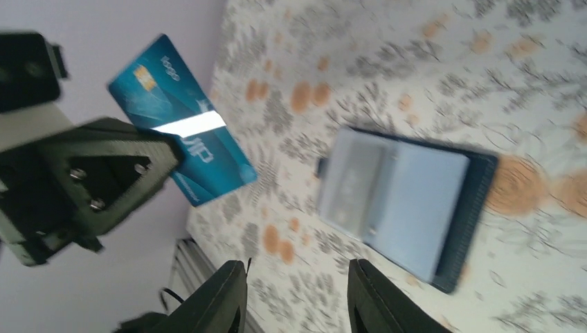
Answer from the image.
### Is the sign of range_to(the card at pixel (156,90)) minus range_to(the wallet) negative or positive?
negative

### Tapping the card at pixel (156,90) on its right side as the camera sees it: will that move the card at pixel (156,90) away from the wallet?
yes

### If the wallet and the card at pixel (156,90) were both pushed rightward across the camera's view, which of the wallet or the card at pixel (156,90) would be in the lead?
the wallet

